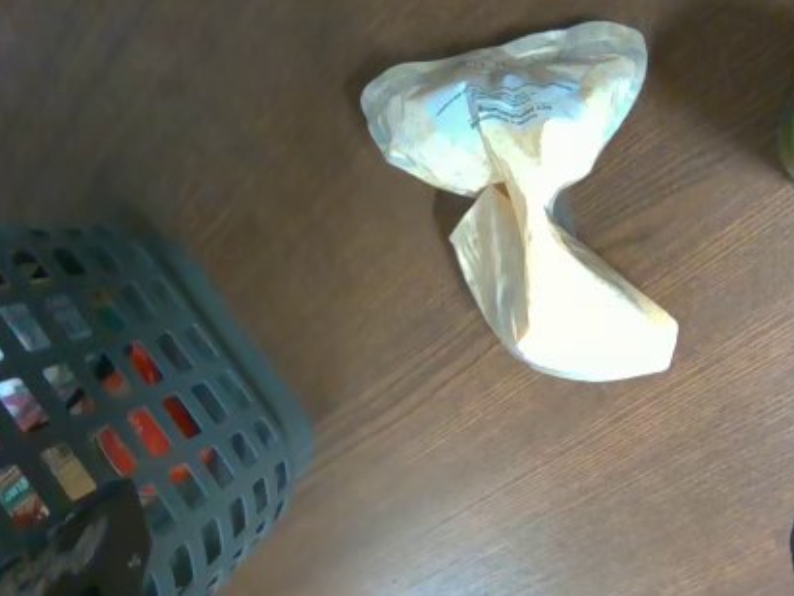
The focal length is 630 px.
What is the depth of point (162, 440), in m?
0.32
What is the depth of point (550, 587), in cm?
39.4
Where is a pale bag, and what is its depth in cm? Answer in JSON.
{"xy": [496, 120], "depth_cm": 27.0}
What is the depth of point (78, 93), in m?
0.43
